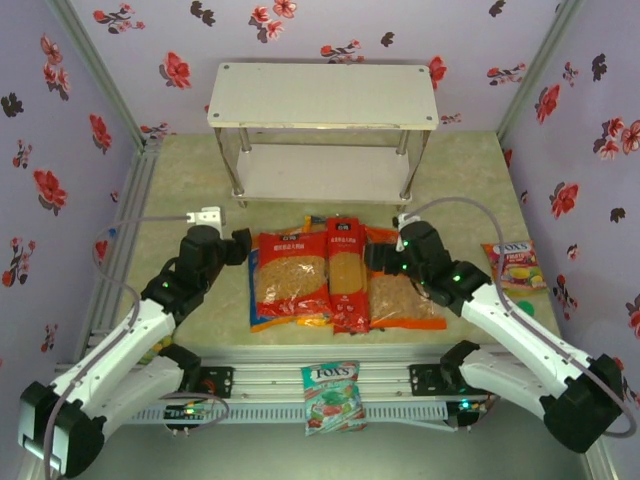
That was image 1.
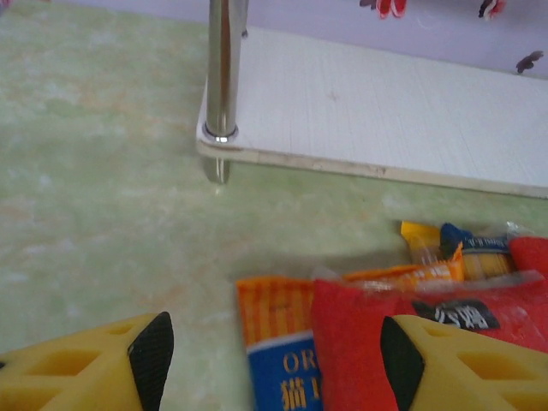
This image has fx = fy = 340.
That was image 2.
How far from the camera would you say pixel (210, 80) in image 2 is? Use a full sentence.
The camera depth at pixel (210, 80) in image 2 is 24.6 centimetres.

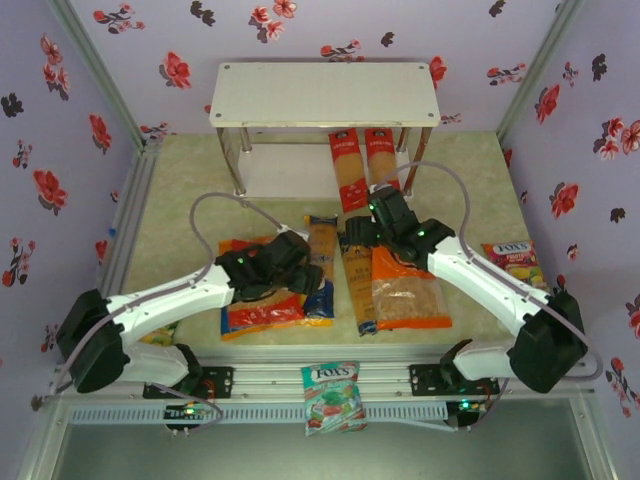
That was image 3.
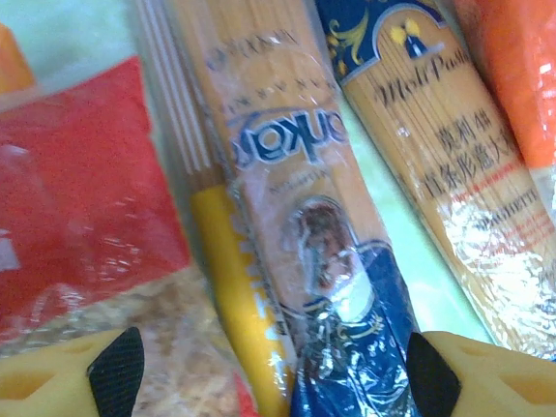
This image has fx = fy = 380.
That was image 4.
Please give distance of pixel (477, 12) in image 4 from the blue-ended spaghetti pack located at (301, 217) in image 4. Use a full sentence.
In the real scene, pixel (477, 12) in image 4 and the blue-ended spaghetti pack located at (301, 217) in image 4 are separated by 16.4 centimetres, point to point.

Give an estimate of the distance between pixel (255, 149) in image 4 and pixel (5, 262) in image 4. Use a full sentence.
Pixel (255, 149) in image 4 and pixel (5, 262) in image 4 sit about 10.2 centimetres from each other.

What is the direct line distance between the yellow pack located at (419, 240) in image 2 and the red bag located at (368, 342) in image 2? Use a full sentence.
The vector from the yellow pack located at (419, 240) in image 2 to the red bag located at (368, 342) in image 2 has a length of 16.4 centimetres.

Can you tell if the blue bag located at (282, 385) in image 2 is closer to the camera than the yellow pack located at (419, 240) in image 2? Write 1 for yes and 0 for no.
1

